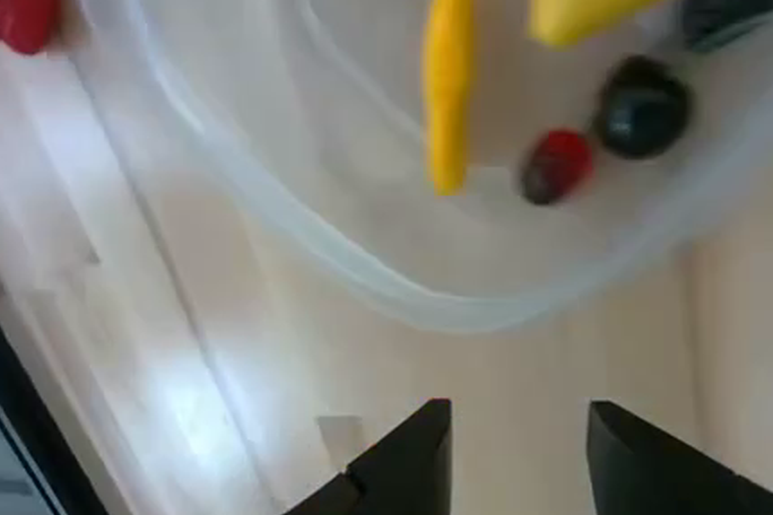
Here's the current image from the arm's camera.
so is the small red cherry near (560, 162) left of the tool tip or what
Answer yes or no.
Answer: no
Aligning with the red toy strawberry near (15, 24). Lateral correction? Vertical correction (cm)?
Answer: 16.8 centimetres left, 8.5 centimetres up
From the wrist camera view, how far is the long yellow toy fruit near (449, 40) from the fingertips (cm)?
Answer: roughly 10.9 centimetres
The small red cherry near (560, 162) — depth (cm)?
Answer: roughly 15.5 centimetres
Estimate the distance between the camera and the red toy strawberry near (15, 24). Report lengths in cm.
Answer: roughly 20.0 centimetres
